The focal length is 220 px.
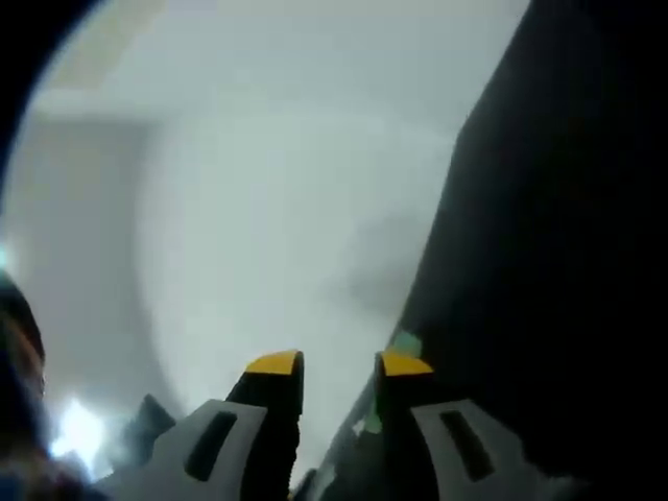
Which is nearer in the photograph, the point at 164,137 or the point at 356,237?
the point at 356,237

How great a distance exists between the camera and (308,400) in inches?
30.26

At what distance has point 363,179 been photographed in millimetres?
556

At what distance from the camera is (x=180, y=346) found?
40.61 inches

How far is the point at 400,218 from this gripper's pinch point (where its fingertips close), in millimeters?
469

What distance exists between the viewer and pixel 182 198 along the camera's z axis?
78.9 centimetres

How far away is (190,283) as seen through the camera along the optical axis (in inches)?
33.73

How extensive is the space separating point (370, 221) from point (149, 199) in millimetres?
1213

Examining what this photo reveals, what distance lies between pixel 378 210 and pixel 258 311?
54.2 centimetres

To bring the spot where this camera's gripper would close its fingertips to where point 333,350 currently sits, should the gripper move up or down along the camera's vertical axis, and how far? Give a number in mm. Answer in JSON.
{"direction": "down", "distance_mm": 271}

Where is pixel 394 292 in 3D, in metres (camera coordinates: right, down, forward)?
(0.161, 0.114, 0.585)

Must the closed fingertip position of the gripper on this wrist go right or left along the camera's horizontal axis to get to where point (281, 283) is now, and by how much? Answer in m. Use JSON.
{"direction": "left", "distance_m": 0.185}

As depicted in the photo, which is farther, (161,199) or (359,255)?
(161,199)

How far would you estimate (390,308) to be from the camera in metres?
0.595

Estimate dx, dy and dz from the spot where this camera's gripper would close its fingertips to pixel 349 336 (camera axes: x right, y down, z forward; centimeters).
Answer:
(3.1, 21.0, 52.3)

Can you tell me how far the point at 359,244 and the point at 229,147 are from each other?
1.896ft

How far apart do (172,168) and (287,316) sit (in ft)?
2.881

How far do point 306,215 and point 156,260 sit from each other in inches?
39.66

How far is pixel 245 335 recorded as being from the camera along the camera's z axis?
794mm

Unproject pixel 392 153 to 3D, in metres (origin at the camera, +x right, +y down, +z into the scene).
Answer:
(0.150, -0.255, 0.522)

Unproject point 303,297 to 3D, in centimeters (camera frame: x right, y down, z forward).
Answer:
(-10.1, 14.6, 67.5)

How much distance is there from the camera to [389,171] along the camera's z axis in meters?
0.531

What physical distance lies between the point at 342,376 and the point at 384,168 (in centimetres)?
68.2

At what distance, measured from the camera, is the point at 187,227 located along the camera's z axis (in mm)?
801
